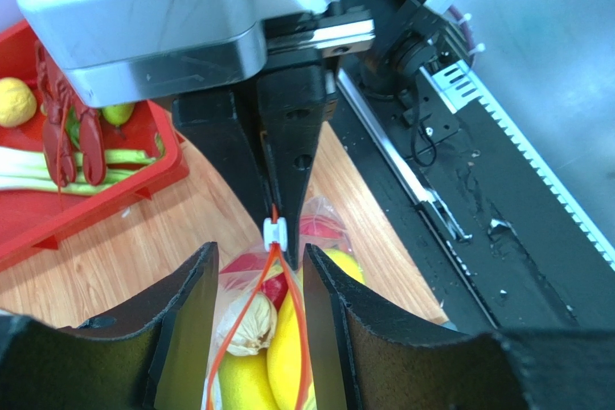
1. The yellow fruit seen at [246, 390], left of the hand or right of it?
left
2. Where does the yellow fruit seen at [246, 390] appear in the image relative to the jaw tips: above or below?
below
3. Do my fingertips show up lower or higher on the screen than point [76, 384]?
higher
